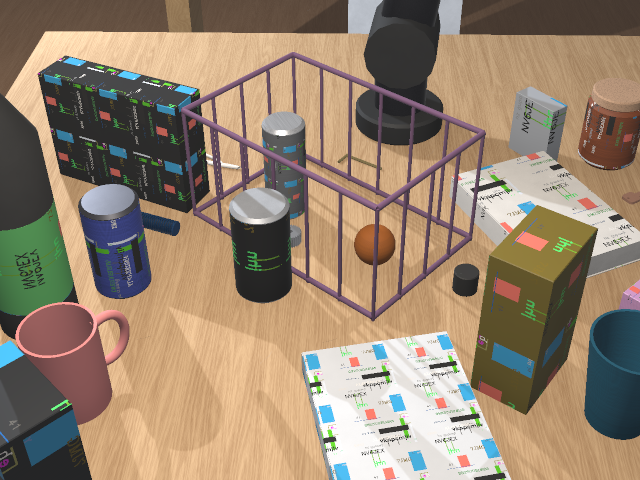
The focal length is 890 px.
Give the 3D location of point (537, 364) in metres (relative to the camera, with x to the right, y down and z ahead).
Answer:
(0.208, 0.119, 0.851)

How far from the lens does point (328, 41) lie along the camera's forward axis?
1549 millimetres

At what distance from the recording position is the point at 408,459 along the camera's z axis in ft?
2.695

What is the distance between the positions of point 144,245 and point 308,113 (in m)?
0.437

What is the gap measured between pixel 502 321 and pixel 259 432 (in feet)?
0.856

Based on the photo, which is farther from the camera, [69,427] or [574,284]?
[574,284]

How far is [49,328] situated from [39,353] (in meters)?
0.028

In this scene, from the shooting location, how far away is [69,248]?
43.59 inches

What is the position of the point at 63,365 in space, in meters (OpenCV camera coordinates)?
(-0.240, 0.118, 0.836)

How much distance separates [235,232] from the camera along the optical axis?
38.29 inches

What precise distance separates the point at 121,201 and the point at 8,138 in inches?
6.49

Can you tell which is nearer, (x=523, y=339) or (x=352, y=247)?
(x=523, y=339)

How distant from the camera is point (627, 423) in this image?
2.786ft

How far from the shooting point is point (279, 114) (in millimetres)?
1096

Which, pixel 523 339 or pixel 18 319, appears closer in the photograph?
pixel 523 339

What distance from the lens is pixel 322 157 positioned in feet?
4.043

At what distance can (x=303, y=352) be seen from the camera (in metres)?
0.929
